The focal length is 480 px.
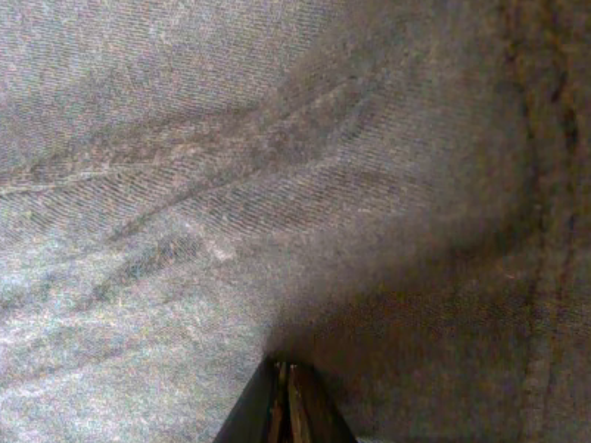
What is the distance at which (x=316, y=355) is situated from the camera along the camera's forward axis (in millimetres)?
90

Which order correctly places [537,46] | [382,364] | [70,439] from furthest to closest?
[70,439] → [382,364] → [537,46]

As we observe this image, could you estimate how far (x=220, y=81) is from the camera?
76 mm

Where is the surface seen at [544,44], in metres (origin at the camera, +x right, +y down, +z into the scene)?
(0.032, -0.022, 0.060)

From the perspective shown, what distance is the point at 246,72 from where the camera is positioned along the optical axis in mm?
74

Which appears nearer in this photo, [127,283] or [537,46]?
[537,46]

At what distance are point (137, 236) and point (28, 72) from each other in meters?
0.035

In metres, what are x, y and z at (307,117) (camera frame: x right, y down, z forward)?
(0.002, -0.016, 0.072)

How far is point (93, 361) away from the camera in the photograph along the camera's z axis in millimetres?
109

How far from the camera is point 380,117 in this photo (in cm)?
6.9

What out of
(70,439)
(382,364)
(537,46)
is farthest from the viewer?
(70,439)

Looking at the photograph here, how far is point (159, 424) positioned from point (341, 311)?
58 millimetres

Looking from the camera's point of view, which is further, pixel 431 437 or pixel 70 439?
pixel 70 439

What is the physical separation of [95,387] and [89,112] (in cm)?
6.7

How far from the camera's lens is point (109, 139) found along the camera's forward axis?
0.277 feet

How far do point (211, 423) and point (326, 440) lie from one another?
2.06 inches

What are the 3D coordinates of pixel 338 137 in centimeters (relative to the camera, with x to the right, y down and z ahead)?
(0.6, -1.3, 7.2)

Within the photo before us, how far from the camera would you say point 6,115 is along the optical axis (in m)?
0.088

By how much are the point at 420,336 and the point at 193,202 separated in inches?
1.79

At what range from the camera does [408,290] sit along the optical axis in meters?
0.080

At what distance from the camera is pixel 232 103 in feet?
0.252

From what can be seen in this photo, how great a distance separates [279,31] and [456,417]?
0.073m

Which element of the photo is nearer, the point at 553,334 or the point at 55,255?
the point at 553,334
